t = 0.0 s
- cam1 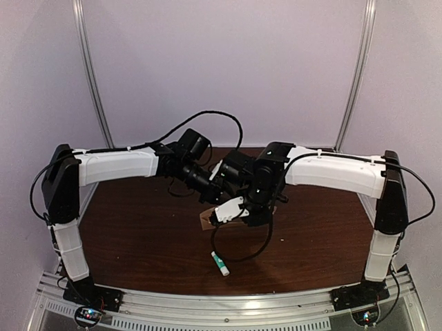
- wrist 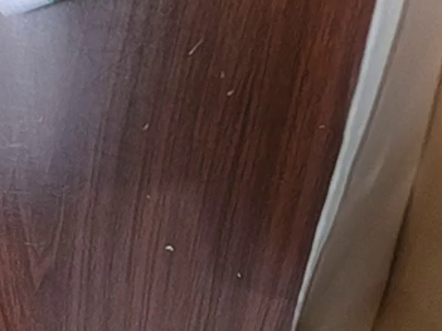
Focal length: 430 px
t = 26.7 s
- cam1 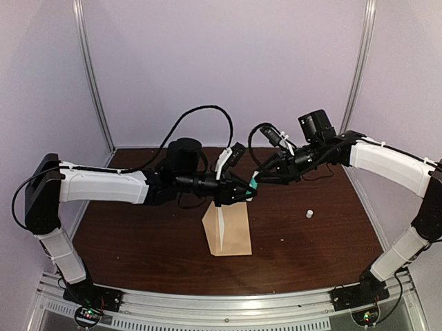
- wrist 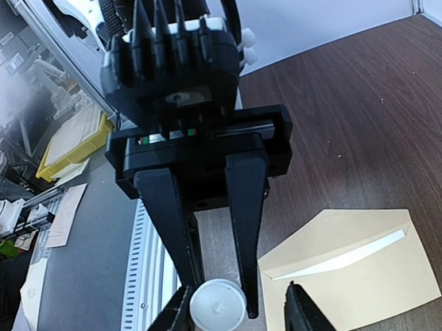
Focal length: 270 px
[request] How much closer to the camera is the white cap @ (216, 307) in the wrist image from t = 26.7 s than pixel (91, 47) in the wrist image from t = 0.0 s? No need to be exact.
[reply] 10 cm
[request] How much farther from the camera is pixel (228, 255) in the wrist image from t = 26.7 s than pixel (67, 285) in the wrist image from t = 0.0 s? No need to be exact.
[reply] 17 cm
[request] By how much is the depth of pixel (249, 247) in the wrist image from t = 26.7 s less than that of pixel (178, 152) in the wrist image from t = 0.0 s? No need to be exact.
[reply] 8 cm
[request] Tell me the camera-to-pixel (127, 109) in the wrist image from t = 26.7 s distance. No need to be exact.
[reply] about 8 cm
